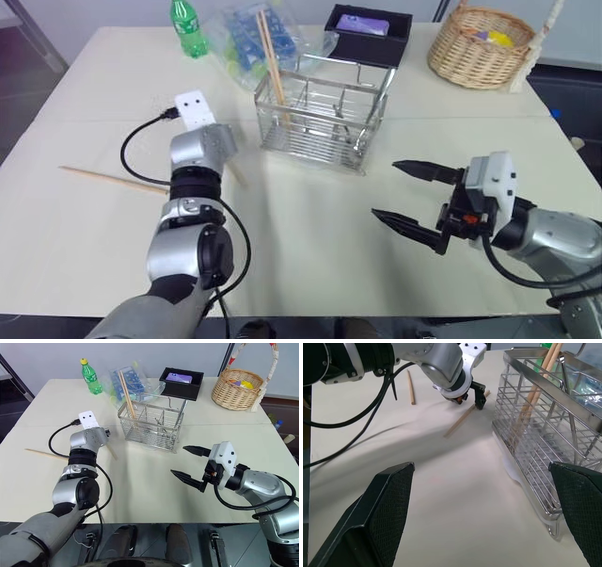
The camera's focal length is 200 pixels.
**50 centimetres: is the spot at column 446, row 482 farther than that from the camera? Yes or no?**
no

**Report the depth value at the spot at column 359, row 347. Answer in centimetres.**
around 20.7 centimetres

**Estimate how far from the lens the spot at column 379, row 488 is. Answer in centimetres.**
around 6.8 centimetres

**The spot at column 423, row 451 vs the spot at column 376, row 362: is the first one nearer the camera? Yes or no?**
no

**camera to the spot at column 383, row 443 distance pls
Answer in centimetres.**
around 33.7 centimetres

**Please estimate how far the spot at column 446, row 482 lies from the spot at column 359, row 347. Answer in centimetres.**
around 19.3 centimetres

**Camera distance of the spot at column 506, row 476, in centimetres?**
around 29.0 centimetres

